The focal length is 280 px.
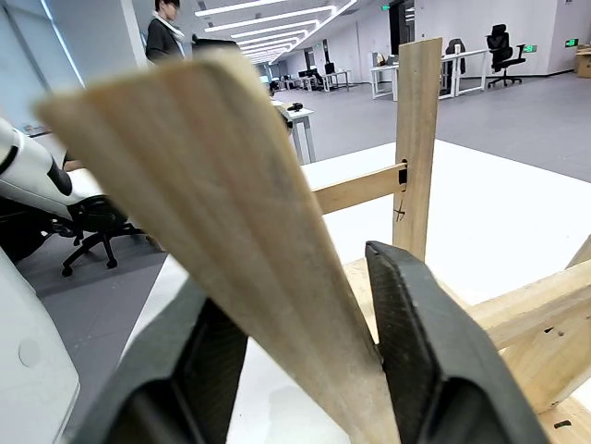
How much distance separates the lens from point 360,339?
0.078m

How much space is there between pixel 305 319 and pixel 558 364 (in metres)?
0.188

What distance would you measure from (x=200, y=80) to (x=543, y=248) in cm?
41.7

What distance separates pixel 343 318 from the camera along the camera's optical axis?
7.1 cm

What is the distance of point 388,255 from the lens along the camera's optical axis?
7.4cm

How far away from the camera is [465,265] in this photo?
336 mm

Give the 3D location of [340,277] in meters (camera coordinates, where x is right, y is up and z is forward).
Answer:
(0.008, -0.010, 0.066)

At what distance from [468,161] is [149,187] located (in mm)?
687

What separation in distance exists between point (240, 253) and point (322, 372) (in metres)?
0.045

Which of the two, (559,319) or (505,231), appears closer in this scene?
(559,319)

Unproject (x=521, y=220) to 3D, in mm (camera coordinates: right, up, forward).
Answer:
(296, 21, 386)

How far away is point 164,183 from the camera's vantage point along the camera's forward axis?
50mm

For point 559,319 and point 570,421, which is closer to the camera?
point 559,319

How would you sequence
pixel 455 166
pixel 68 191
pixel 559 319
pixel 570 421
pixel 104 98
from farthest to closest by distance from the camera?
pixel 455 166
pixel 68 191
pixel 570 421
pixel 559 319
pixel 104 98

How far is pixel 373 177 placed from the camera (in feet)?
0.783

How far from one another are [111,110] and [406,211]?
242mm

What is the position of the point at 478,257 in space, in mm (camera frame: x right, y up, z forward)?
(211, -27, 343)

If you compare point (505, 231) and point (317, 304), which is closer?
point (317, 304)

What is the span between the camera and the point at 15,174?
12.50 inches

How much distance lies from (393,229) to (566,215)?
28.1cm

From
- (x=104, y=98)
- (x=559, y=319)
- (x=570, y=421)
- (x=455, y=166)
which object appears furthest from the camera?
(x=455, y=166)

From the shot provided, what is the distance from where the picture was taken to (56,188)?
0.360 meters

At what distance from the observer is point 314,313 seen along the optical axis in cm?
6.7
